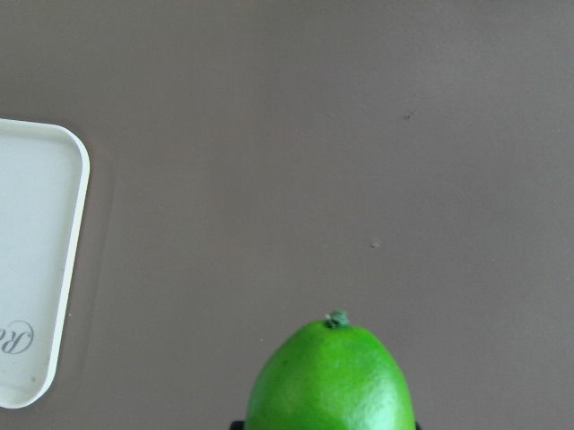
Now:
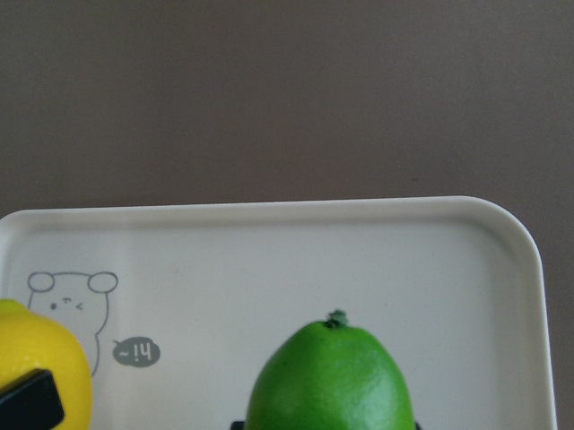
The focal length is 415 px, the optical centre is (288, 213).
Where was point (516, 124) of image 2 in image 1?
[112, 86]
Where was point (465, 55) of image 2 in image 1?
[97, 37]
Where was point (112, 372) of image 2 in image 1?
out of view
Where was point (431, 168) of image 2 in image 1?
[61, 107]
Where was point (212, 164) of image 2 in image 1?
out of view
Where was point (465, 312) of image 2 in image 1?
[56, 196]
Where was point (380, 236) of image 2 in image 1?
[23, 145]
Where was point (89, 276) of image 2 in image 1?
out of view
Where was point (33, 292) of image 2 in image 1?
out of view
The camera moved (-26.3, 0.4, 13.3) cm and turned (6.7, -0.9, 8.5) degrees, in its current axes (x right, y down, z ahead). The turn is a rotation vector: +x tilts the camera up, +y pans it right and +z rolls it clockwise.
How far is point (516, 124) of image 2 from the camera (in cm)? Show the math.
Match in image 1: (112, 86)
Lens distortion: small
Without the rotation = (112, 86) rotated by (-6.7, 0.9, -8.5) degrees = (111, 164)
Disparity in x = 111 − 516 = -405 px
Pixels from centre = 111 − 288 = -177 px
Depth = (focal length × move right − pixels from centre × move ahead) ÷ disparity = (415 × (-26.3) − (-177) × 13.3) ÷ (-405) = (-10914.5 − (-2354.1)) ÷ (-405) = -8560.4 ÷ (-405) = 21.1 cm
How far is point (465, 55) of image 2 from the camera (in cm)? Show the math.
Match in image 1: (97, 37)
Lens distortion: small
Without the rotation = (97, 37) rotated by (-6.7, 0.9, -8.5) degrees = (92, 120)
Disparity in x = 92 − 465 = -373 px
Pixels from centre = 92 − 288 = -196 px
Depth = (focal length × move right − pixels from centre × move ahead) ÷ disparity = (415 × (-26.3) − (-196) × 13.3) ÷ (-373) = (-10914.5 − (-2606.8)) ÷ (-373) = -8307.7 ÷ (-373) = 22.3 cm
